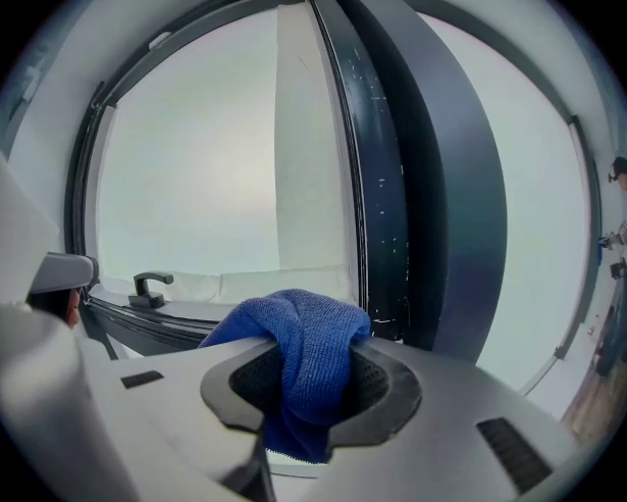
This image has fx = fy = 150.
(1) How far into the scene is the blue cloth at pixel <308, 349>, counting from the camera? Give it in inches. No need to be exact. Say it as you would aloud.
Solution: Three inches.
